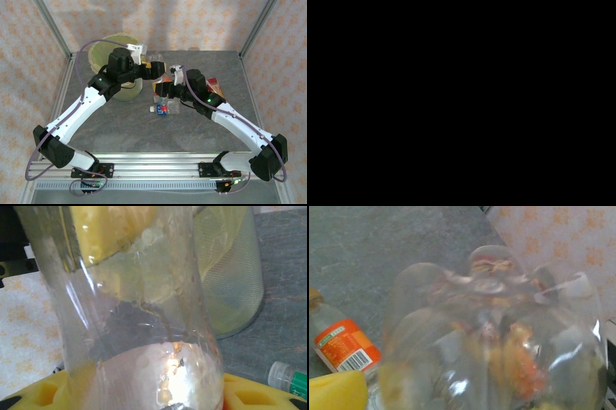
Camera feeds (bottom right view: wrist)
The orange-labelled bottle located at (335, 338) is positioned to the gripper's left.
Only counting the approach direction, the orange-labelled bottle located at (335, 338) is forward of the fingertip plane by 8.1 inches.
